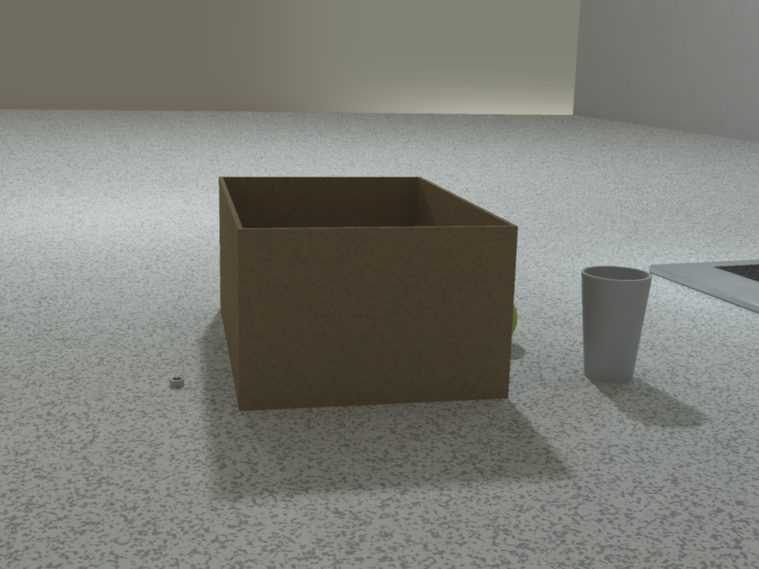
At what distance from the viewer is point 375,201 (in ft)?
4.172

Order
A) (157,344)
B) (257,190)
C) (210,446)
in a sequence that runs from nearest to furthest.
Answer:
(210,446) → (157,344) → (257,190)

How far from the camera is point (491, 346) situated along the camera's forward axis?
94.1cm

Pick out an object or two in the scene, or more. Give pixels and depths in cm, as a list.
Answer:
- cup (612, 321): 98.8 cm

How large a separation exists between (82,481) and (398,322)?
1.040 feet

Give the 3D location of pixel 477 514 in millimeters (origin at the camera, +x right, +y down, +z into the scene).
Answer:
(71, 167, 712)

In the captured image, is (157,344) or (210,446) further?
(157,344)

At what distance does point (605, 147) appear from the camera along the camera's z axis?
3791 mm

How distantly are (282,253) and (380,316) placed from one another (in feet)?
0.363

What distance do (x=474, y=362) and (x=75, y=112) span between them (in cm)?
447.7

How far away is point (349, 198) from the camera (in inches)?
49.76

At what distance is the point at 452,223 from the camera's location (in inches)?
44.09

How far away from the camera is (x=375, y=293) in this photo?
90.6 centimetres

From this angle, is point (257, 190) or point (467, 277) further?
point (257, 190)

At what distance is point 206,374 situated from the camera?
1006mm

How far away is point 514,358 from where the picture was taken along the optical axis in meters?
1.087

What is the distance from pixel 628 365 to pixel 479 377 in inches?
6.74

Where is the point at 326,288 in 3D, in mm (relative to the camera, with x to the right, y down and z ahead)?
(-48, 4, 895)
